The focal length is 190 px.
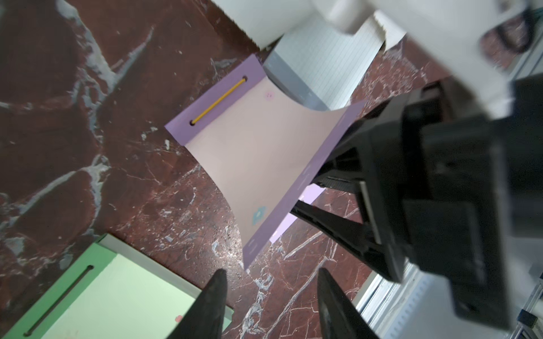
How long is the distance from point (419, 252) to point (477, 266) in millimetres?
13

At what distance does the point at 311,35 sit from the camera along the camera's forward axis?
0.583ft

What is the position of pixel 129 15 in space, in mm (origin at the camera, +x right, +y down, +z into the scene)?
(-107, -108, 143)

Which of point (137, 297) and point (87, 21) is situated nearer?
point (87, 21)

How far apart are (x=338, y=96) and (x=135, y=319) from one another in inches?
10.71

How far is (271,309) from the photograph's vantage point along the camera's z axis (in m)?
0.229

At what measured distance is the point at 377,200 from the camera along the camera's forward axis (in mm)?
72

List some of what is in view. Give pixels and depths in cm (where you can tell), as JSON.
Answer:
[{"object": "red marble counter", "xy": [88, 152], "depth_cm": 14.7}, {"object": "pale pink paper page", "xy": [258, 164]}]

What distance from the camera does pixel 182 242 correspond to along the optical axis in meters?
0.181

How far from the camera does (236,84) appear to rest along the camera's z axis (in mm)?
160

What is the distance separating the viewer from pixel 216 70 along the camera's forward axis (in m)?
0.169

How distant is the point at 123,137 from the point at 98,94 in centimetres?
3.3

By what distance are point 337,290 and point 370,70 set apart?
0.233 metres

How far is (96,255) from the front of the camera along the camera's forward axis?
0.143 meters

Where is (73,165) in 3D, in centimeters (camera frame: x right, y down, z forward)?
(-15.1, -0.2, 14.5)

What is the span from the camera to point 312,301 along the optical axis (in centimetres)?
24.9

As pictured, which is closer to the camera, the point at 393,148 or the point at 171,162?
the point at 393,148

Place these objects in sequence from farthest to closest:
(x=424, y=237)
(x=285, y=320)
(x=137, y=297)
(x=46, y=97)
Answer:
(x=285, y=320)
(x=137, y=297)
(x=46, y=97)
(x=424, y=237)
